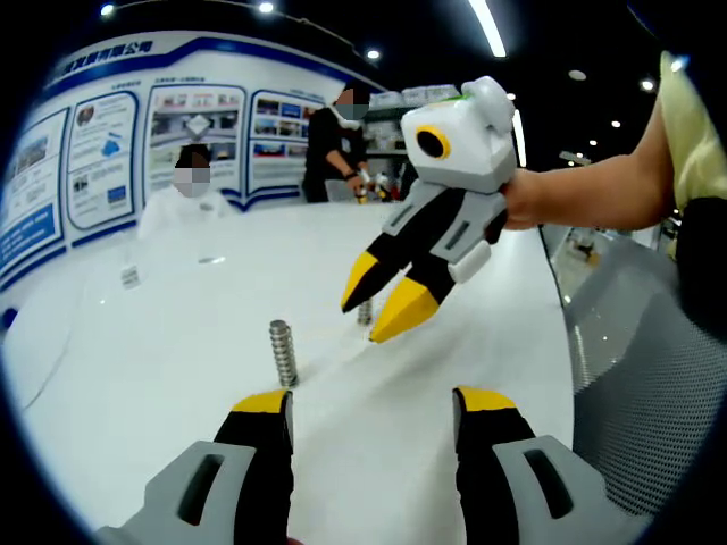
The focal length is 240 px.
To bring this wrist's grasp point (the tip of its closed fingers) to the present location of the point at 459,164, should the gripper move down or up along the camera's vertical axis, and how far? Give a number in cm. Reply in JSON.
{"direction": "up", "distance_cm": 13.6}

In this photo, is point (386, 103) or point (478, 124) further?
point (386, 103)

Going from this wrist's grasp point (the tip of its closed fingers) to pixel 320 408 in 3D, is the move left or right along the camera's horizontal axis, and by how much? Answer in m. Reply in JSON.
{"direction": "left", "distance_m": 0.038}

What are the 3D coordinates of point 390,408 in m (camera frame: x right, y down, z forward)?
(0.016, 0.096, 0.160)

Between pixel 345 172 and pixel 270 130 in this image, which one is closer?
pixel 345 172

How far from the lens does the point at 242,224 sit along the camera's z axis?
737mm

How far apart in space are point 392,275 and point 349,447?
13.1 cm

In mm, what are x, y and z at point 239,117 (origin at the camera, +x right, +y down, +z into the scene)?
(-1194, -1490, 1622)

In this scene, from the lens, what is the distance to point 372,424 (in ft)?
0.480

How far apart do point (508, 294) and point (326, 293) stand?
0.948 feet

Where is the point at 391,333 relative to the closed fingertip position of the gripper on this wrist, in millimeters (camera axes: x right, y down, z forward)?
(12, -23, 38)

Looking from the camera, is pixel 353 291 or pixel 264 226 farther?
pixel 264 226

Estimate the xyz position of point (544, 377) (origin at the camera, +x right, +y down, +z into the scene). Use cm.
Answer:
(17.6, 9.9, 17.8)

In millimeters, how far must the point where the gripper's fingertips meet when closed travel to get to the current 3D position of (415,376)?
89

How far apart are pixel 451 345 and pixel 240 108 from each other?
2.473 m

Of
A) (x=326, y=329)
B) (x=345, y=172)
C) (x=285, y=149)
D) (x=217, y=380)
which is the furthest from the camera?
(x=285, y=149)

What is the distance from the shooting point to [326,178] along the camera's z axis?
144.5 centimetres

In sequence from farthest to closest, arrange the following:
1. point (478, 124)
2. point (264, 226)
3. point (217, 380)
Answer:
1. point (264, 226)
2. point (217, 380)
3. point (478, 124)

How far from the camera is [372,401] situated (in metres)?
0.166

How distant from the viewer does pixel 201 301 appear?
0.271 metres

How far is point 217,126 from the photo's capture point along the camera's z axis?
1.496 metres

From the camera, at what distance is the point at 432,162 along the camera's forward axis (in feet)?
0.531

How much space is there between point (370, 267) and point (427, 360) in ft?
0.343

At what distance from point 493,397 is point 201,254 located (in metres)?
0.560

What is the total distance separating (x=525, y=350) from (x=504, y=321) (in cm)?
5.9

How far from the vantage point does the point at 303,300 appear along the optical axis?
0.988 feet

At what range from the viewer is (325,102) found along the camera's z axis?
2.274m
